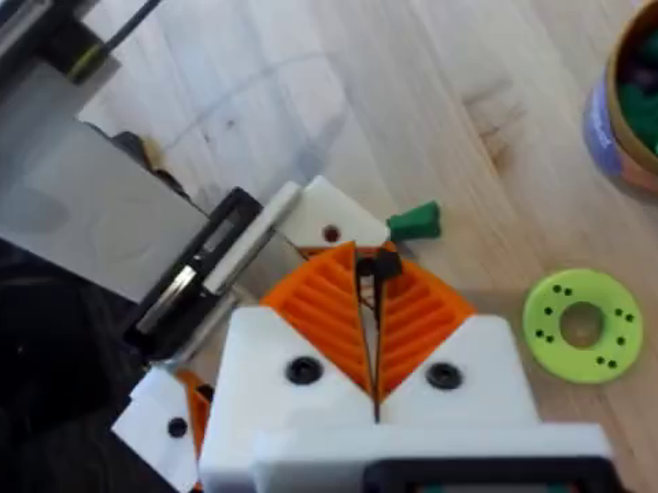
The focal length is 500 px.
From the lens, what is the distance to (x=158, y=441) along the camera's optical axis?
251 millimetres

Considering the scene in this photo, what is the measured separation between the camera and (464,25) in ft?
1.43

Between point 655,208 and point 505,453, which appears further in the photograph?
point 655,208

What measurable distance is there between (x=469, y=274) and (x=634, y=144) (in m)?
0.16

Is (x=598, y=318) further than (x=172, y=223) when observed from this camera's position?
Yes

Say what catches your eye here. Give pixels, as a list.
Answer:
- black screw (387, 263)

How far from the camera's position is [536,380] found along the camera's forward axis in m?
0.40

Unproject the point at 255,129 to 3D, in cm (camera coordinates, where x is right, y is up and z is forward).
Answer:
(-6.7, 10.9, 46.8)

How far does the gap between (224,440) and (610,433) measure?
37.6 cm

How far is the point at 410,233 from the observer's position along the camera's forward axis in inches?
16.32

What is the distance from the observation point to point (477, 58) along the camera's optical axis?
429mm

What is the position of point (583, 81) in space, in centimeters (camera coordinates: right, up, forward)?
(21.5, 14.0, 40.9)

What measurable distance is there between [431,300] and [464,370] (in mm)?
31

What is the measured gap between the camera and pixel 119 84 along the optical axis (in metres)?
0.50

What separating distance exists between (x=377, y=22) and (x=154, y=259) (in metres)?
0.32

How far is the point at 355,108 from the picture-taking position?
0.45 meters

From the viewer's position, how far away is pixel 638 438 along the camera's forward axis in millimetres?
381

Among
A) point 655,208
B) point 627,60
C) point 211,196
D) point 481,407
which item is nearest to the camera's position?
point 481,407
